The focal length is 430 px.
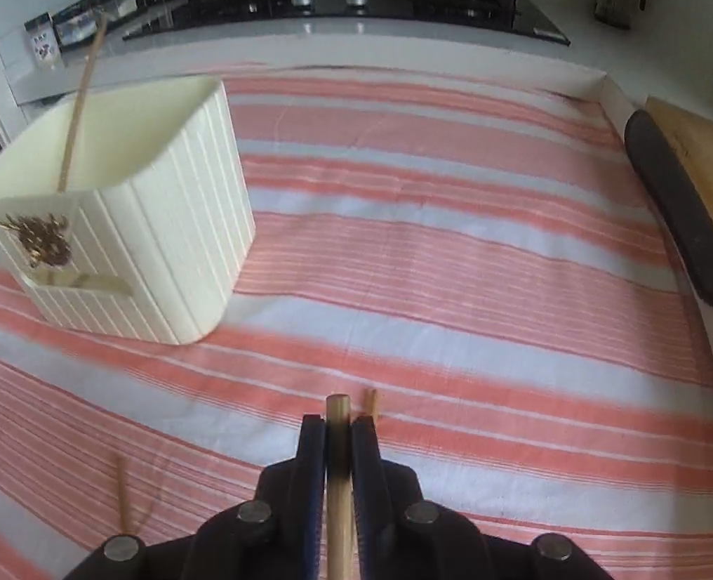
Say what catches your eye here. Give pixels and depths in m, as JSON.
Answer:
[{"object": "cloth", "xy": [38, 448], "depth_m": 0.205}, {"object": "holder", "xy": [147, 242], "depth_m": 0.194}]

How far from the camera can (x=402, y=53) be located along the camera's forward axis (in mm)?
504

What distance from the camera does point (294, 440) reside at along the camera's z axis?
0.717 feet

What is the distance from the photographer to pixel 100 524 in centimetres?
18.1

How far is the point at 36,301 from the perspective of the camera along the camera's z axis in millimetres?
245

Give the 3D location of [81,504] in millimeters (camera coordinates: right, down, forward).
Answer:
(-157, 121, 187)

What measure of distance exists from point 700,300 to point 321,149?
358 millimetres

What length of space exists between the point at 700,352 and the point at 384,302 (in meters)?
0.245

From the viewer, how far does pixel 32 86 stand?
59.1 cm

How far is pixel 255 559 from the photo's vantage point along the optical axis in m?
0.063

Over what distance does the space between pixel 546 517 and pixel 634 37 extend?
94.8cm

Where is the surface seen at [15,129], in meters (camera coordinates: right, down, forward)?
(-0.684, -0.341, 0.629)

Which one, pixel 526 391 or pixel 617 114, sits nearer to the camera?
pixel 526 391

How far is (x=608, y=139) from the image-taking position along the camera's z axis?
0.433 metres

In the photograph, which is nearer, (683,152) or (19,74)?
(683,152)

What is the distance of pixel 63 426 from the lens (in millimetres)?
217

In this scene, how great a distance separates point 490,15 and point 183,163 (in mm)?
634

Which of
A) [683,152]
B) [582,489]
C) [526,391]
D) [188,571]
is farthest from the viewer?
[683,152]
